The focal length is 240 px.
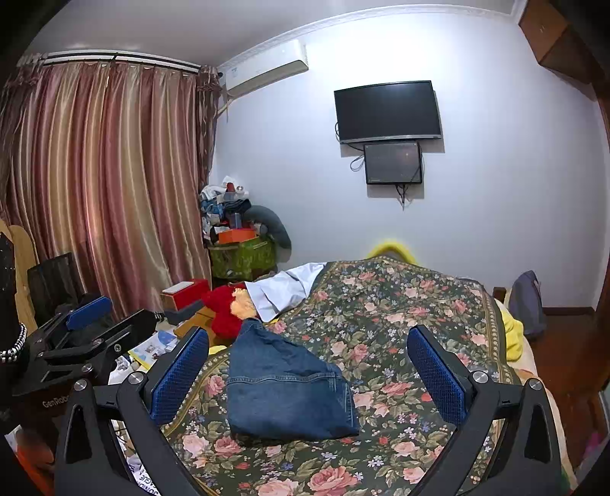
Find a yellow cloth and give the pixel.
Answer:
(511, 336)

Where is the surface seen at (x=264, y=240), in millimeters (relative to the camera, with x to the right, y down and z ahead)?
(-364, -145, 1995)

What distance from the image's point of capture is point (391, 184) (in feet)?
5.11

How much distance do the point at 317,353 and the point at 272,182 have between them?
1709mm

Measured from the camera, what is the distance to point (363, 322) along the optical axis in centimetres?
65.3

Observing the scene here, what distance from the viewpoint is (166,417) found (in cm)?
6.4

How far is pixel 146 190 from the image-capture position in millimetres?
1517

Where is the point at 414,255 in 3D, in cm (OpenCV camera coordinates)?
(80.1, -2.0, 161.9)

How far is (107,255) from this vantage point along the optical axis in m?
1.22

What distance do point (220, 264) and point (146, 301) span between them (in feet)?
2.37

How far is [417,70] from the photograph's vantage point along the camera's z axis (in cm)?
117.1

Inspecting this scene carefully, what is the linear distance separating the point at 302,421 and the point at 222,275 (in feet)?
5.73

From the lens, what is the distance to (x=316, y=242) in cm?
197.3

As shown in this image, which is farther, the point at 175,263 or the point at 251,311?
the point at 175,263

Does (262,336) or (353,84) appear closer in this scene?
(262,336)

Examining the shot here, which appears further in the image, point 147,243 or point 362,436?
point 147,243

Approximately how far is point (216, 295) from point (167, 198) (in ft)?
4.49

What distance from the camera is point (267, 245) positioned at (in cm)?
201.3
